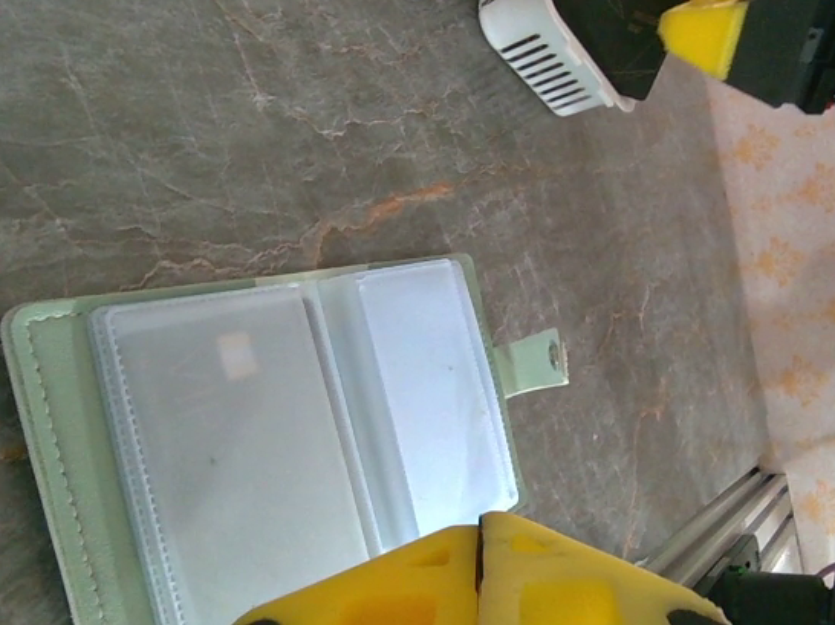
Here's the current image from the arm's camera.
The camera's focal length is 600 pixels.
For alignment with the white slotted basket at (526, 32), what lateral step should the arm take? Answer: 17mm to the right.
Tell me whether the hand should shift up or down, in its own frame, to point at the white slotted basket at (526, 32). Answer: Up.
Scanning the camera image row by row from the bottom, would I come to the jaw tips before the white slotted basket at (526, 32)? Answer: Yes.
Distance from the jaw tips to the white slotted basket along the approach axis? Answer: ~242mm.
